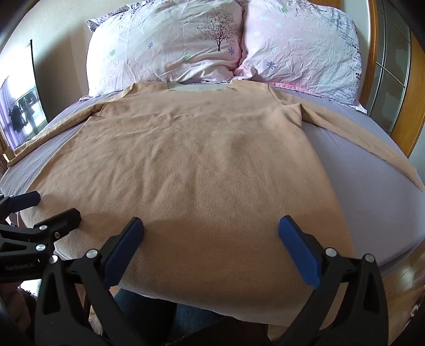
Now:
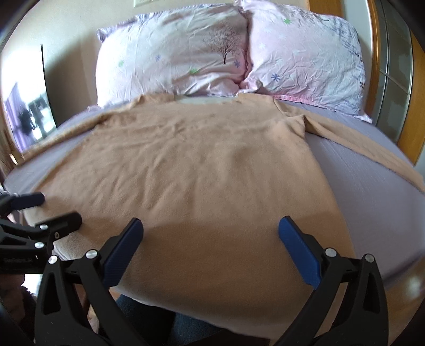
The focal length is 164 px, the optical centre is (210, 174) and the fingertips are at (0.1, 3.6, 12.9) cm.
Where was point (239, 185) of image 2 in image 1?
[238, 175]
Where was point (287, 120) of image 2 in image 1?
[284, 108]
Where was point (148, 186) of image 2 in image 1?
[147, 178]
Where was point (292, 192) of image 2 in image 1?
[291, 182]
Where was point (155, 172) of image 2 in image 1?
[153, 164]
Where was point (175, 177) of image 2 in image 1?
[174, 168]
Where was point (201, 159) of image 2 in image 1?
[199, 149]
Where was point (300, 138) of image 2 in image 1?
[296, 126]
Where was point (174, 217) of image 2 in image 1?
[176, 210]
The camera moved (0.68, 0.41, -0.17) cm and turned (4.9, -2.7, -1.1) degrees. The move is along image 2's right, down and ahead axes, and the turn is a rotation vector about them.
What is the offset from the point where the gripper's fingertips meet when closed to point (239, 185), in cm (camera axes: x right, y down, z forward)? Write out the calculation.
Same point in image 1: (238, 175)
Lens distortion: small
Without the rotation = (238, 175) rotated by (-4.9, 2.7, 1.1) degrees = (246, 190)
Shift in x = 246 - 239 = 7 px, too small to triangulate
Depth by eye ≈ 15.5 cm
Right of the camera = (x - centre x) × depth / focal length = (239 - 210) × 15.5 / 164 = 2.7 cm
Down from the camera = (y - centre y) × depth / focal length = (185 - 174) × 15.5 / 164 = 1.0 cm
From the fingertips = (right, down, depth) - fingertips = (2.7, 1.0, 15.5) - (0.1, 3.6, 12.9) = (2.6, -2.6, 2.6) cm
Would closing now pinch that exact spot? no
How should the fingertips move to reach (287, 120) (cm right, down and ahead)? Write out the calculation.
Same point in image 1: (284, 108)
Lens distortion: too large to triangulate
Depth by eye ≈ 25.0 cm
Right of the camera ≈ 13.3 cm
Down from the camera ≈ -9.2 cm
From the fingertips = (right, down, depth) - fingertips = (13.3, -9.2, 25.0) - (0.1, 3.6, 12.9) = (13.2, -12.8, 12.1) cm
Would closing now pinch that exact spot? no
